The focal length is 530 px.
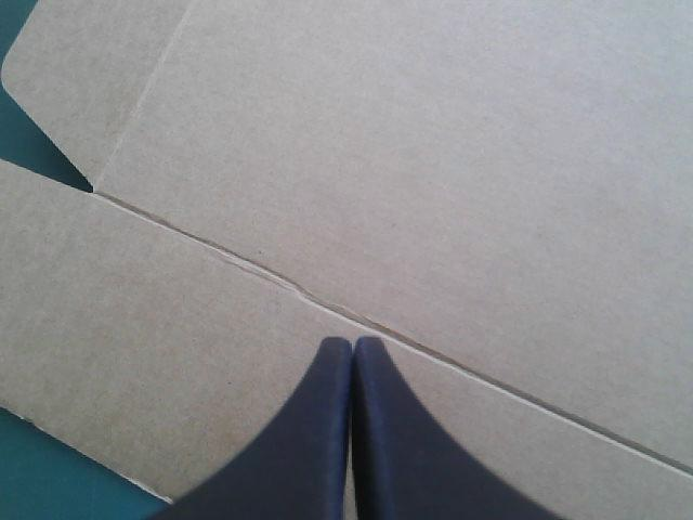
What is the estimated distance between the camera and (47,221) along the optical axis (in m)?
0.27

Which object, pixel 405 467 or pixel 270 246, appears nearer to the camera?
pixel 405 467

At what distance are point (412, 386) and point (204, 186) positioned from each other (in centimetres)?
14.1

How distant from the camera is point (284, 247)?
10.13 inches

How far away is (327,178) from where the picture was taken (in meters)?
0.27

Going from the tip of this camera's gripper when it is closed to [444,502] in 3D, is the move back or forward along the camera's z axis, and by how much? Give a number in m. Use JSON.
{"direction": "back", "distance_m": 0.060}

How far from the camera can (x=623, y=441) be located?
0.712ft

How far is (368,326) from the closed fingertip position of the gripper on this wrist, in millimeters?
120

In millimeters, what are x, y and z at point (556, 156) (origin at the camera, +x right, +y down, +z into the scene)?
(109, -40, 278)

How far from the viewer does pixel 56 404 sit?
0.23 m

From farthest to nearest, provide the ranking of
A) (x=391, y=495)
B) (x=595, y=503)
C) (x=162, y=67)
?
(x=162, y=67), (x=595, y=503), (x=391, y=495)

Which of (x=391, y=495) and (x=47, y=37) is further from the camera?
(x=47, y=37)

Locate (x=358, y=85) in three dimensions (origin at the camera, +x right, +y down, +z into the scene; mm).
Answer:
(7, -82, 293)

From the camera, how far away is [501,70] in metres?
0.30

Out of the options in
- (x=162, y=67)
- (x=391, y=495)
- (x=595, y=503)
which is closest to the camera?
(x=391, y=495)

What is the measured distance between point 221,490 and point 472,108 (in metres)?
0.26

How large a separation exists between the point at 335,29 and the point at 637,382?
234mm

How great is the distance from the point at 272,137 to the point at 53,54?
14.2 centimetres

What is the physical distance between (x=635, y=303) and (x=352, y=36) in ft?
0.66

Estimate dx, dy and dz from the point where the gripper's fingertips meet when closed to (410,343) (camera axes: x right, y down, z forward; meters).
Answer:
(0.028, 0.016, 0.114)

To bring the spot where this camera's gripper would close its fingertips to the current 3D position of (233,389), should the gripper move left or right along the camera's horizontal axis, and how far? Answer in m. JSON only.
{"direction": "left", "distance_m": 0.049}

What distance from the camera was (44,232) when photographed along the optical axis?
26.7 centimetres

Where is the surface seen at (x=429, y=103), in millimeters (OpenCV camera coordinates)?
(46, -72, 293)

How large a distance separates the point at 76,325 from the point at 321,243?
0.387 feet

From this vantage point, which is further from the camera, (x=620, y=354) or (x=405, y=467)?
(x=620, y=354)

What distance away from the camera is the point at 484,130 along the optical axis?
28.6cm

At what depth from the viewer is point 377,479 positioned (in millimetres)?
69
